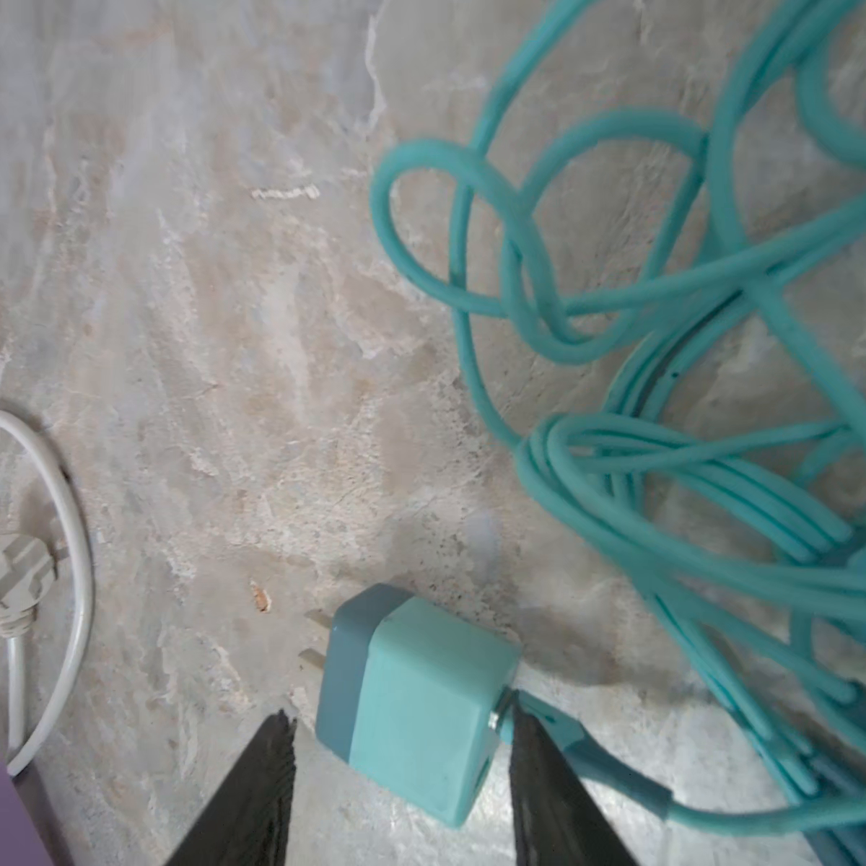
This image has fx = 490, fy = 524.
Were the white plug at (8, 569) swapped with the teal plug at (417, 672), would the white plug at (8, 569) move toward the left side of the frame? no
Is `depth(the teal plug at (417, 672)) - depth(the white plug at (8, 569))` positive or negative? negative
In a camera frame with z pointing forward, is the z-offset from the white plug at (8, 569) to the teal plug at (417, 672) negative or positive? negative
In the camera view, does sliding the white plug at (8, 569) away from the teal plug at (417, 672) mean moving it right or left? left
